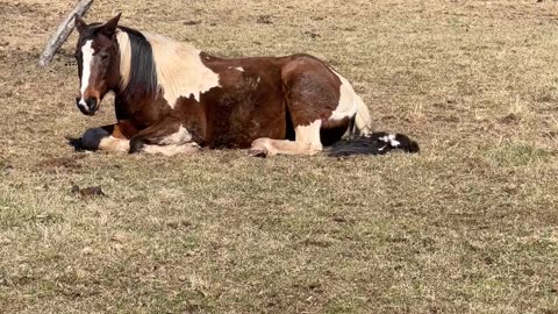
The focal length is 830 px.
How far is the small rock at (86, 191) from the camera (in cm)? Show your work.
Endpoints: (70, 191), (104, 193)
Real size ≈ 28.9 cm
Size in pixels = sqrt((104 - 70)^2 + (193 - 191)^2) = 34 px
Distance = focal length * real size / size in pixels = 830 * 28.9 / 34 = 705.5 cm
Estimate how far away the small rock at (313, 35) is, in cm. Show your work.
Endpoints: (304, 32), (320, 37)
Real size ≈ 35.1 cm
Size in pixels = sqrt((320 - 304)^2 + (37 - 32)^2) = 17 px
Distance = focal length * real size / size in pixels = 830 * 35.1 / 17 = 1713.7 cm
